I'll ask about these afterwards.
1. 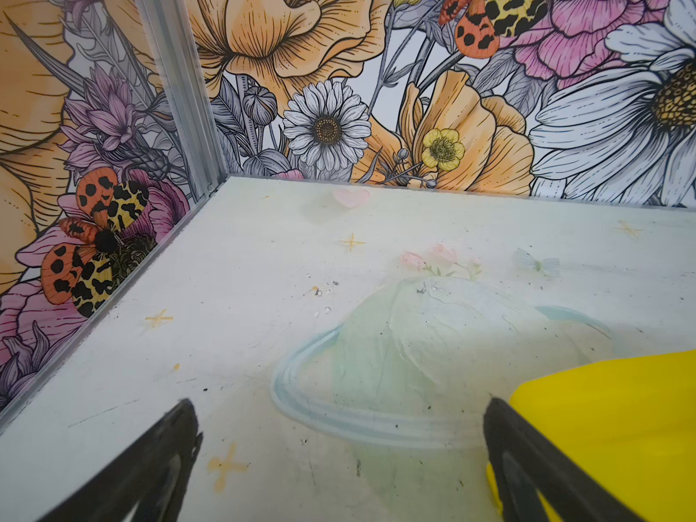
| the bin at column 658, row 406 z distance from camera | 0.154 metres |
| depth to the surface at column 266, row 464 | 0.179 metres |
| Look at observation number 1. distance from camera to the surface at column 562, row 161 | 0.400 metres |
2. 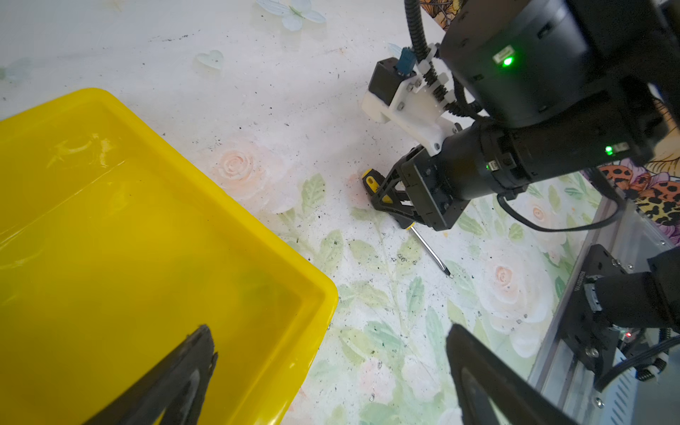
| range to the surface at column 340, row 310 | 0.240 metres |
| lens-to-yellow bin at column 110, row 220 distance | 0.209 metres |
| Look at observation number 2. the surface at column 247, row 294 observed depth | 0.219 metres |
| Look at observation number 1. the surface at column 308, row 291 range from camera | 0.279 metres |
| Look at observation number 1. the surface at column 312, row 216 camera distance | 0.369 metres |
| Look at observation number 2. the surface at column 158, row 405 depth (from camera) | 0.065 metres |
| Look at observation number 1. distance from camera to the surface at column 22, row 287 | 0.244 metres |
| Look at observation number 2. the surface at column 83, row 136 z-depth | 0.186 metres |
